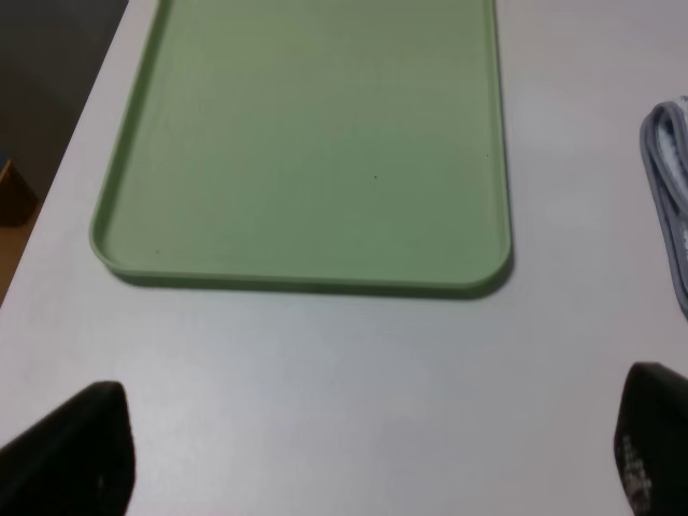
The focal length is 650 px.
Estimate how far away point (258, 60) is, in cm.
49.0
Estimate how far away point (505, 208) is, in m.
0.410
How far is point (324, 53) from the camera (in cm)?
49.4
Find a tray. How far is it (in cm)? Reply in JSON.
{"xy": [324, 129], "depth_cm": 45.4}
